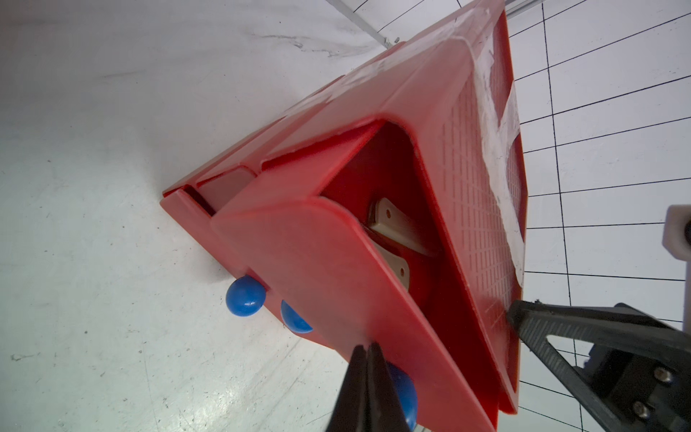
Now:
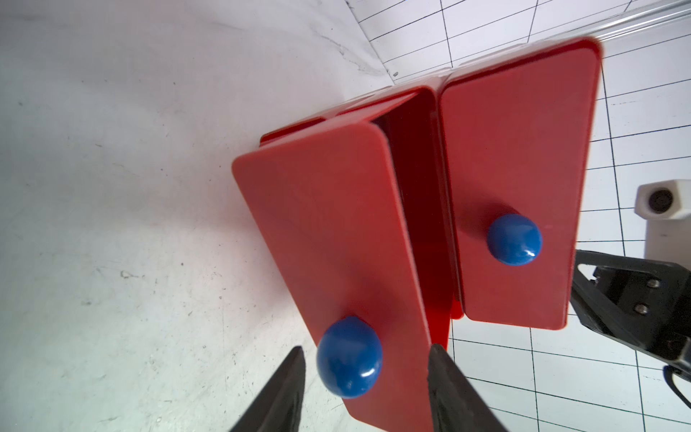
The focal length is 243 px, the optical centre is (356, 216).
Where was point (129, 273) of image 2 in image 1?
[20, 355]
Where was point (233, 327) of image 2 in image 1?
[160, 374]
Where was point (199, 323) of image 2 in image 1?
[116, 379]
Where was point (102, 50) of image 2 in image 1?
out of view
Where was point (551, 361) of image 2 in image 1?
hidden
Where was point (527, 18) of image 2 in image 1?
out of view
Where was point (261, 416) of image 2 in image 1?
on the gripper
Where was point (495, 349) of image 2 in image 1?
hidden
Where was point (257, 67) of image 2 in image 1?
[164, 107]
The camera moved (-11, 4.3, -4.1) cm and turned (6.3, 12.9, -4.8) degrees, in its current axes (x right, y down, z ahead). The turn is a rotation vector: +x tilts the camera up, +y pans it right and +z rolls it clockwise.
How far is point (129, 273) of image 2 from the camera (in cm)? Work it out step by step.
Match in image 1: (20, 355)
Lens distortion: small, but non-square pixels can throw off triangulation
Depth by eye ~ 12.6 cm
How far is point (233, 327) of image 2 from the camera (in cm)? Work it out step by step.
Match in image 1: (160, 374)
Lens distortion: small, but non-square pixels can throw off triangulation
Depth by eye ~ 17.7 cm
